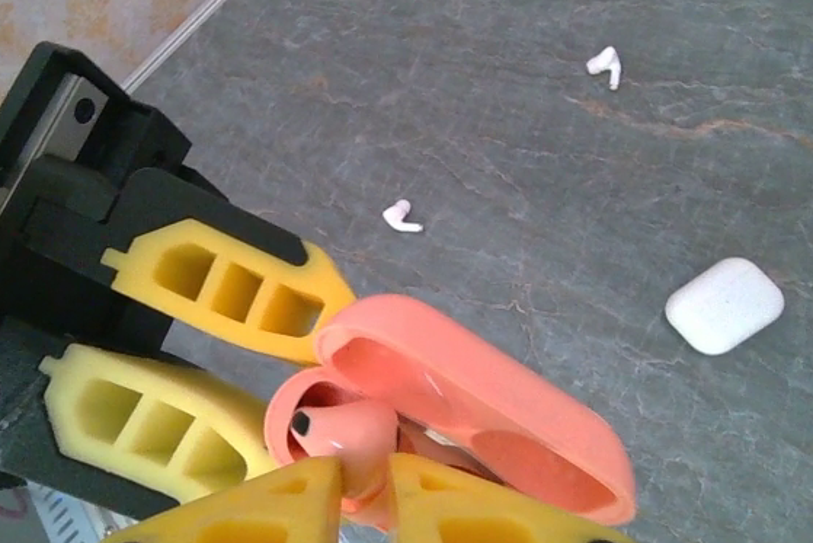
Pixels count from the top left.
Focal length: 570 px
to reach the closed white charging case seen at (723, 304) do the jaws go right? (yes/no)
yes

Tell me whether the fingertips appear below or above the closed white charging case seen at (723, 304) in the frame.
below

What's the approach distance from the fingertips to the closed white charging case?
roughly 22.4 centimetres

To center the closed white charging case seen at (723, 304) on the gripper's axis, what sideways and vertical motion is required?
right: 21.5 centimetres, down: 9.6 centimetres

